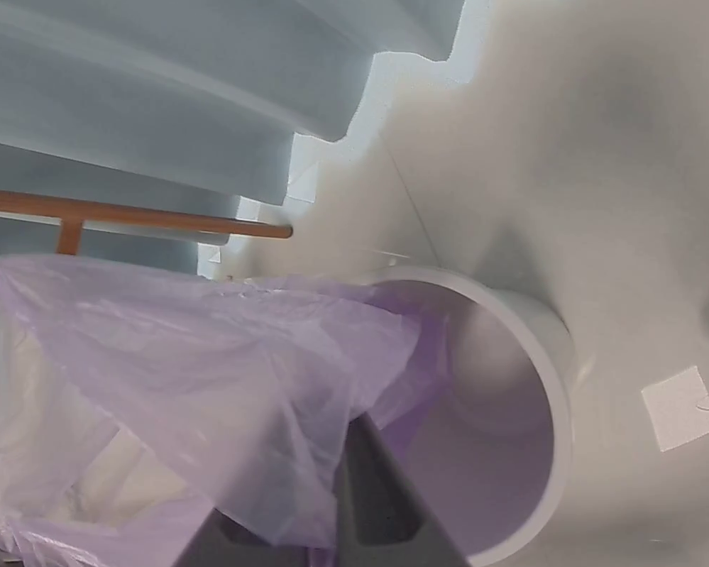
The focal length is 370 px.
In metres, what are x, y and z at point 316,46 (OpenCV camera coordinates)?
(-0.045, -0.300, 0.404)

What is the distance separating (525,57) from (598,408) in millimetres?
420

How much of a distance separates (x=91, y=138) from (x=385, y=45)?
418mm

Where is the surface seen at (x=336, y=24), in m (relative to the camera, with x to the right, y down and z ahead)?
(-0.018, -0.328, 0.395)

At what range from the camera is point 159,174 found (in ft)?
1.486

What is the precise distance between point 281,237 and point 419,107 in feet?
1.073

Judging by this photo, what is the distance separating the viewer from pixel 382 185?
0.538 meters

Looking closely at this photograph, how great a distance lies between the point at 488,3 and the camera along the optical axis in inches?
15.80

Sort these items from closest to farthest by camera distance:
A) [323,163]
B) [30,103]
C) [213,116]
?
1. [30,103]
2. [213,116]
3. [323,163]

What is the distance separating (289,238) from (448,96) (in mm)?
376

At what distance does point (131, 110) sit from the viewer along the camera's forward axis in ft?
1.251

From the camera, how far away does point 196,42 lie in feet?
0.992

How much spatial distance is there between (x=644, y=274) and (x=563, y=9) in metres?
0.327

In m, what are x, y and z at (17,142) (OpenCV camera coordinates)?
(-0.399, -0.149, 0.306)

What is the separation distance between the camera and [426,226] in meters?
0.495

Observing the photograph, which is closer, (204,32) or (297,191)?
(204,32)

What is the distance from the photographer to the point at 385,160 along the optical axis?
53.4 cm

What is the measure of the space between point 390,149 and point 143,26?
0.373 meters

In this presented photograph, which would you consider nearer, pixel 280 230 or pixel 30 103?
pixel 30 103

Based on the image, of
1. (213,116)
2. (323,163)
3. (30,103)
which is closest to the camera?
(30,103)

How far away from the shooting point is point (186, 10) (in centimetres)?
27.5

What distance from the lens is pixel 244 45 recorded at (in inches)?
13.39
